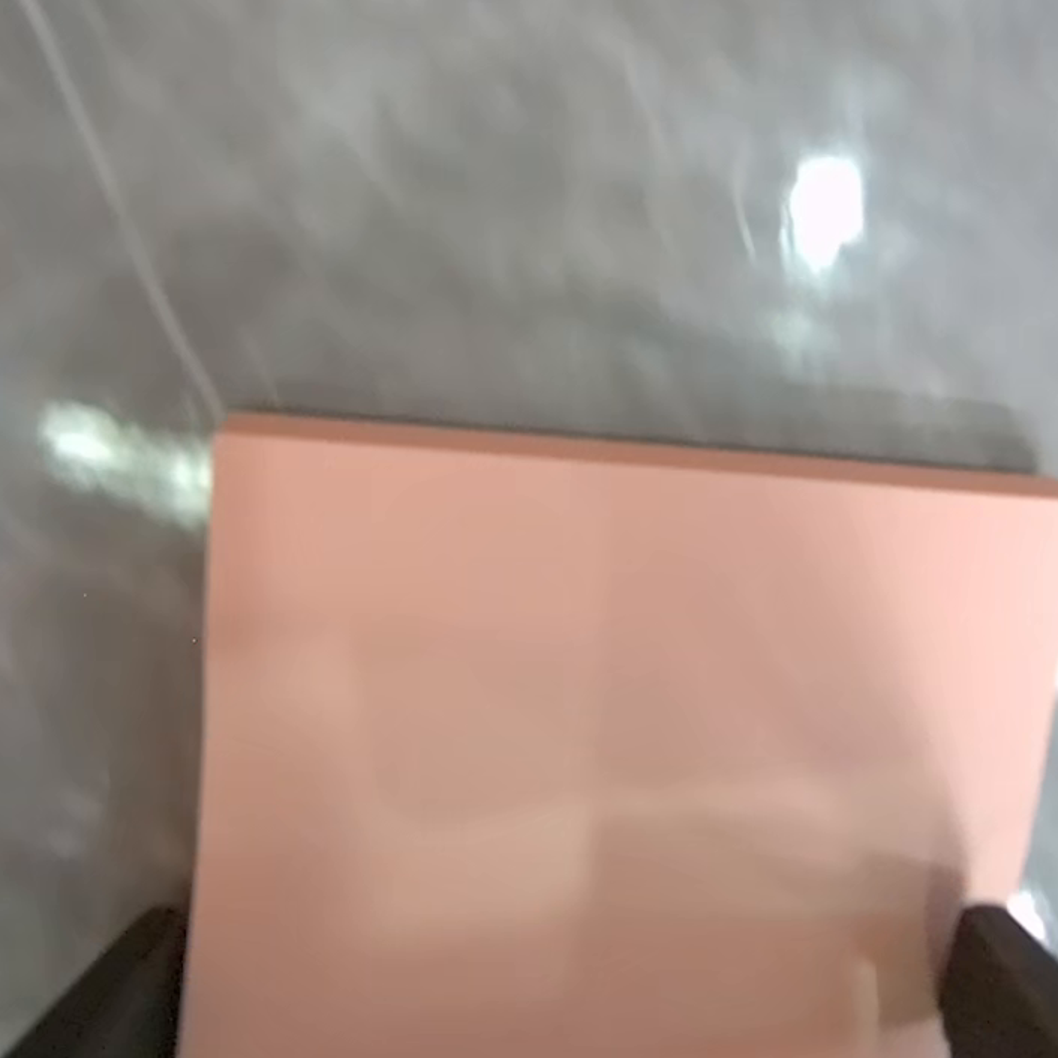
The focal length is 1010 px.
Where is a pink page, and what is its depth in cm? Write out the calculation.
Position in the image: (627, 712)
Opposite edges: (200, 860), (953, 915)
Apparent size = sqrt((953 - 200)^2 + (915 - 860)^2) = 755 px
Real size ≈ 6.8 cm
Depth = focal length * real size / apparent size = 1010 * 6.8 / 755 = 9.1 cm
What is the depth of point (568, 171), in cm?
8.7
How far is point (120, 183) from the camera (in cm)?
8.4
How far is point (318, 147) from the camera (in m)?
0.085
